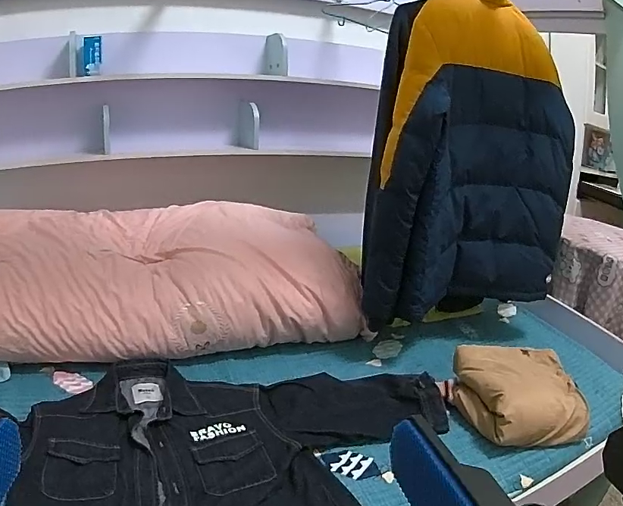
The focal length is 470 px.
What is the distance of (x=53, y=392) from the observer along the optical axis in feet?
2.709

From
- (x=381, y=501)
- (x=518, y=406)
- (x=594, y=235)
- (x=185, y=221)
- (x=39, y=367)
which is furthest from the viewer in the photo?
(x=594, y=235)

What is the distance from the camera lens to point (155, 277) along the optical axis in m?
0.988

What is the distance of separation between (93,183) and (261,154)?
1.811 feet

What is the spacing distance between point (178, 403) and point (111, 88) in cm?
98.6

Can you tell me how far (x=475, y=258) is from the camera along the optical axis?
1.096 meters

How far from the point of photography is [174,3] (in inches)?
52.38

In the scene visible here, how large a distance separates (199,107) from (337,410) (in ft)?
3.383

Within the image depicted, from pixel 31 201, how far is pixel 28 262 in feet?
1.570

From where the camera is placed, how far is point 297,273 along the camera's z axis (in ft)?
3.513

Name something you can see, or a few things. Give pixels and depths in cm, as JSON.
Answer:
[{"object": "pink duvet", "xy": [153, 285], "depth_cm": 97.1}, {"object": "folded tan garment", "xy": [521, 398], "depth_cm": 80.7}, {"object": "dark denim jacket", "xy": [161, 504], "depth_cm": 59.3}]

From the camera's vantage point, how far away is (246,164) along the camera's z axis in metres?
1.521

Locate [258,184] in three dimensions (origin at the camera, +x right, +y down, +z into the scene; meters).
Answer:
(-0.176, -0.232, 1.566)

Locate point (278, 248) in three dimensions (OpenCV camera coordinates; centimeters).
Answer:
(-7.8, -1.2, 111.4)

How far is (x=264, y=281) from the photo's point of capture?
103.0 centimetres

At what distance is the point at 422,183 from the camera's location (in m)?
0.906

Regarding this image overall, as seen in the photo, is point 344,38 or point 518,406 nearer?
point 518,406

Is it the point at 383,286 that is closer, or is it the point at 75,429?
the point at 75,429
